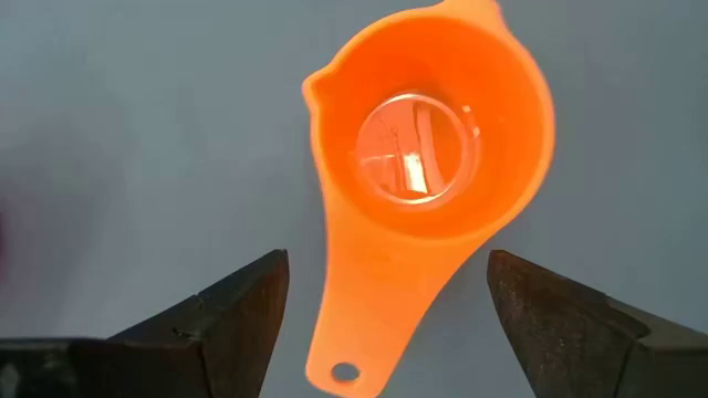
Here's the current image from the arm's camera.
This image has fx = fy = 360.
Measured from the fingertips, the orange cup at 428,97 is 3 in away.
